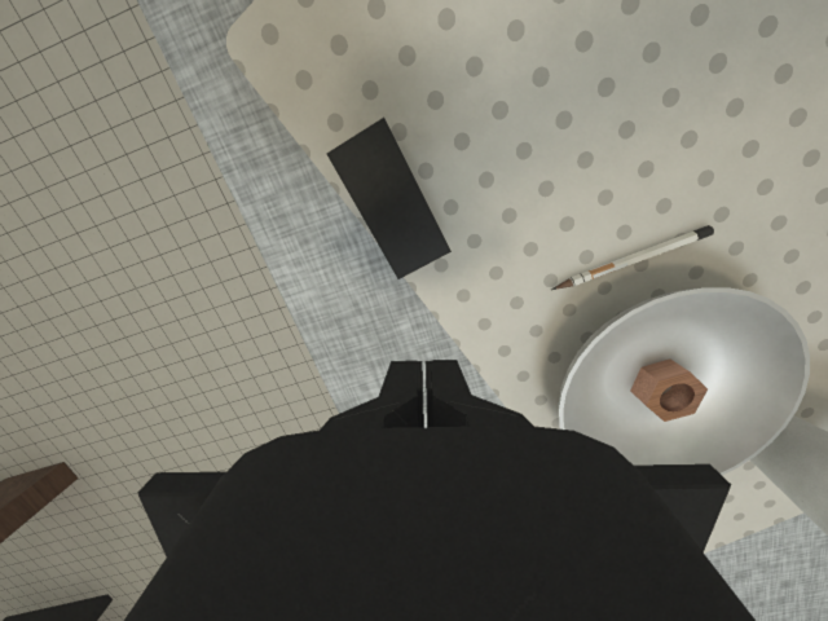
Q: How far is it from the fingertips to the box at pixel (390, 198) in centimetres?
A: About 11.8 cm
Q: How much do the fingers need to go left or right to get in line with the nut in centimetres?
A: 20.0 cm right
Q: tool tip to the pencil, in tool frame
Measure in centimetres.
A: 14.9 cm right, then 2.1 cm up, then 12.8 cm forward
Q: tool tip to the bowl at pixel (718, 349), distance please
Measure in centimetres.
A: About 26.3 cm
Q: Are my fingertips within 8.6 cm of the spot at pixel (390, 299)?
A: No
